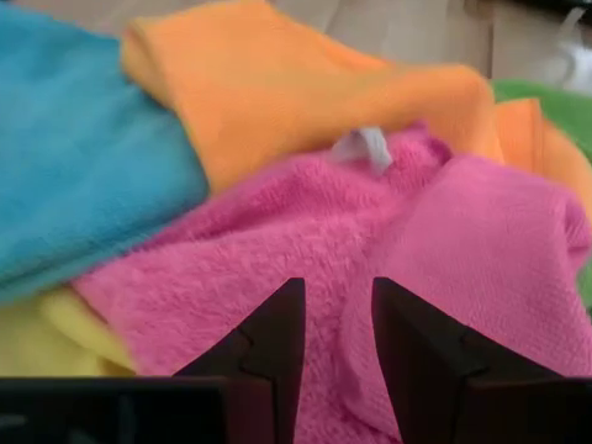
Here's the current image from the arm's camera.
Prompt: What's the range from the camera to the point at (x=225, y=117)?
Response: 174 mm.

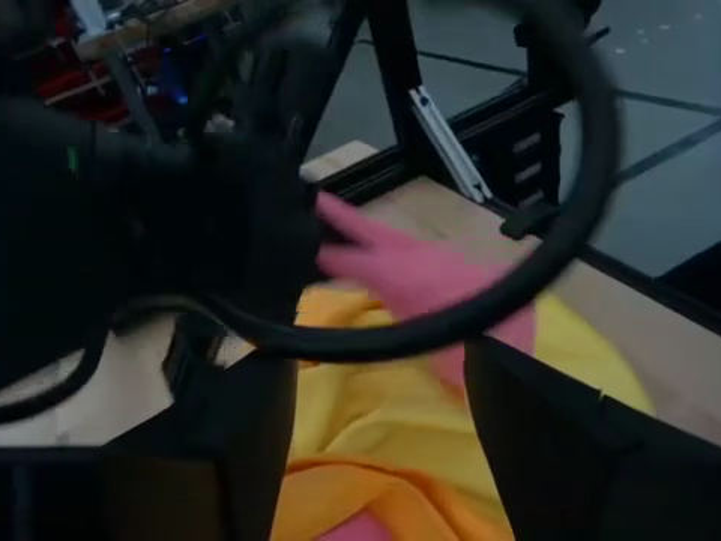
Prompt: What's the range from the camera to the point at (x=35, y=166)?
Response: 101 mm.

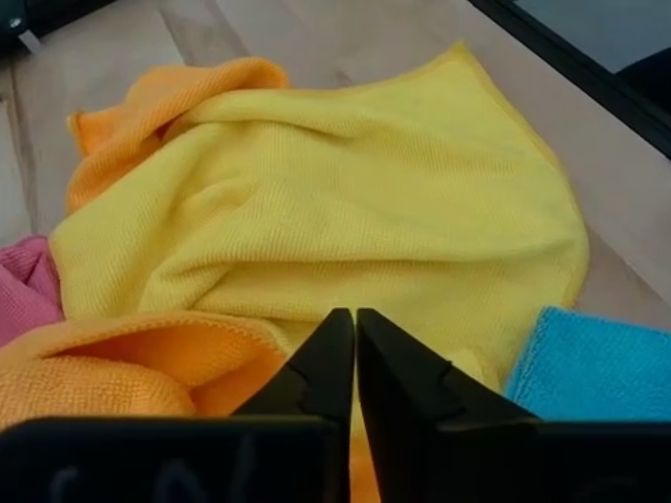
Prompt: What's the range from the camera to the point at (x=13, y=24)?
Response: 369 mm.

